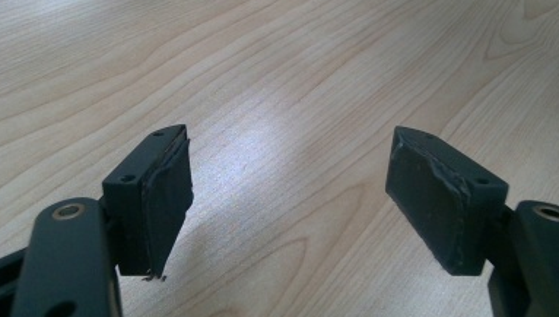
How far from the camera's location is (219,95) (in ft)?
0.53

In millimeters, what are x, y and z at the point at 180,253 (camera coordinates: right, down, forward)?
(-40, 38, 126)

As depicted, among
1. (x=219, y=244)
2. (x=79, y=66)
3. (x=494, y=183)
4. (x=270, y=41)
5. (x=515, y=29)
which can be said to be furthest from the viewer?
(x=515, y=29)

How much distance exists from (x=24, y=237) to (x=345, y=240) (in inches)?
5.05

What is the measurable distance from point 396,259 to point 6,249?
0.15 m

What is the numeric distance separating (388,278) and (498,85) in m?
0.15

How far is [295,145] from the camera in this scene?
0.516 feet

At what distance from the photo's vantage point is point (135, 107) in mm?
151

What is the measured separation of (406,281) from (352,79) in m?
0.11

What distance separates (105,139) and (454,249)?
0.461 ft

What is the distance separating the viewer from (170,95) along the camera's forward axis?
0.517 feet

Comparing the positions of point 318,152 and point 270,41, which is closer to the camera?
point 318,152

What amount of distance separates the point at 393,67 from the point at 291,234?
123 millimetres

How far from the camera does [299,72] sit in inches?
7.07

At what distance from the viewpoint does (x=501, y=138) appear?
0.598 feet

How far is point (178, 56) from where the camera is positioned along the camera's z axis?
170 millimetres

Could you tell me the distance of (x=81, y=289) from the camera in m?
0.05

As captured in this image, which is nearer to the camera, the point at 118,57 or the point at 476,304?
the point at 476,304

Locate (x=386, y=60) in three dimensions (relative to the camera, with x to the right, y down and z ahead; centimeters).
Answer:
(6.6, -6.0, 19.6)

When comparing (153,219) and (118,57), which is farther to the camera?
(118,57)

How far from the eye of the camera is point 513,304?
0.06 metres

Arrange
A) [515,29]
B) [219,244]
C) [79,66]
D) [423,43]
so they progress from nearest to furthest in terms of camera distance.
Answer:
[219,244], [79,66], [423,43], [515,29]

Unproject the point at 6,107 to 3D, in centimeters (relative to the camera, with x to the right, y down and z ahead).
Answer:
(-12.5, -2.3, 14.0)
